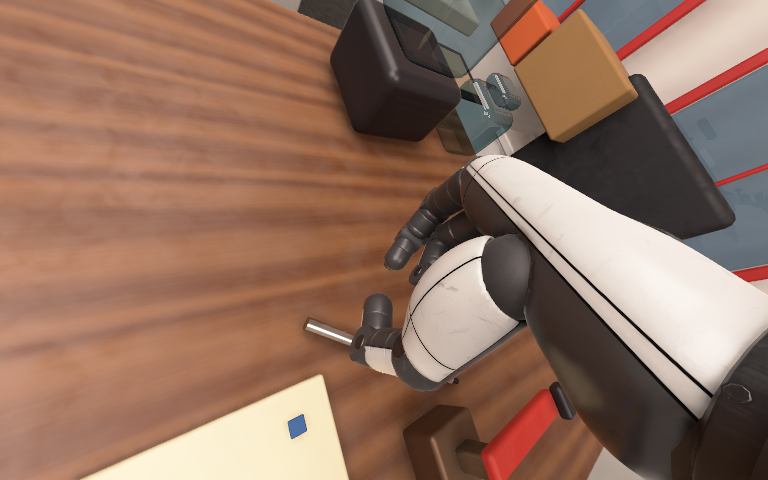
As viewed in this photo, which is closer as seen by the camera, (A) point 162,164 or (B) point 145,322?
(B) point 145,322

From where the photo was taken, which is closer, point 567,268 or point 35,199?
point 567,268

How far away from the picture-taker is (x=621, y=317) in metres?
0.065

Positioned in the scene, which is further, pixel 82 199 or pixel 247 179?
pixel 247 179

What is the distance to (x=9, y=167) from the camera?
23.2 cm

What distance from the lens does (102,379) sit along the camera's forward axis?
0.217 meters

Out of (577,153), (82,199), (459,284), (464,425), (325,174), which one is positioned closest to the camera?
(459,284)

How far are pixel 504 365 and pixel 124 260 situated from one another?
526mm

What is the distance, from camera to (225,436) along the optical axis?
0.783 feet

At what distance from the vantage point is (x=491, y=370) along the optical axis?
1.487 feet

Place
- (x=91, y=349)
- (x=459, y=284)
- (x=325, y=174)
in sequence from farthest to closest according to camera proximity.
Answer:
1. (x=325, y=174)
2. (x=91, y=349)
3. (x=459, y=284)

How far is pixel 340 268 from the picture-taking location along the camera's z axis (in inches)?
14.53

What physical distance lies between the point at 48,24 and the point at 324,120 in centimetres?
29.8

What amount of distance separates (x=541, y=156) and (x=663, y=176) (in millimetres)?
342

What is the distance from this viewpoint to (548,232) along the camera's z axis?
3.52 inches

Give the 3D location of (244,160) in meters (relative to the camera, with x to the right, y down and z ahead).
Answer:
(-0.174, -0.099, 0.350)

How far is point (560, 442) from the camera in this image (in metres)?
0.481

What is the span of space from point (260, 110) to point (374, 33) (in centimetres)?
19.6

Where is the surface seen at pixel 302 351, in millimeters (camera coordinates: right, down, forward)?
(-89, 121, 305)

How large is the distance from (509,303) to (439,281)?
1.02 inches

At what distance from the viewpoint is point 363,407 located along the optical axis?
319mm

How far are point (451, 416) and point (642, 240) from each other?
0.320 meters

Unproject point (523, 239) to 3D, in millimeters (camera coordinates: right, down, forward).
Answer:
(50, 0, 100)
